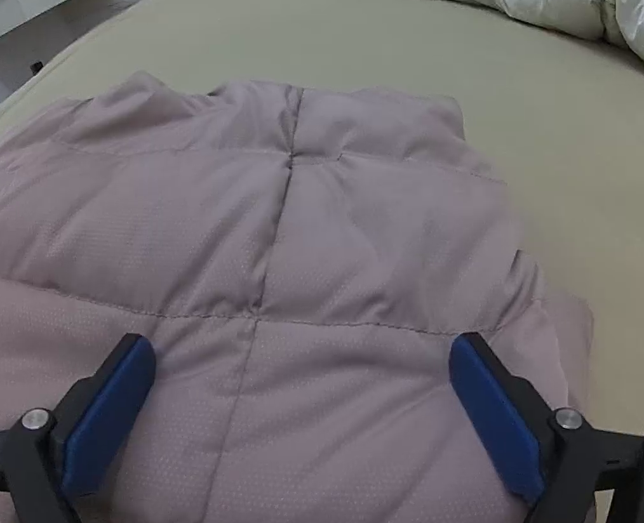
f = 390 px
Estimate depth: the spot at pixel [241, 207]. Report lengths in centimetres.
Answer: Around 13.8 centimetres
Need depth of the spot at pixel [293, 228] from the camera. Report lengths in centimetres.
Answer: Around 13.7 centimetres
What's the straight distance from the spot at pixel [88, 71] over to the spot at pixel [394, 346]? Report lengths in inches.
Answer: Around 30.4 inches
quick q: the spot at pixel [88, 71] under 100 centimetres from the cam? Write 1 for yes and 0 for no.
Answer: 1
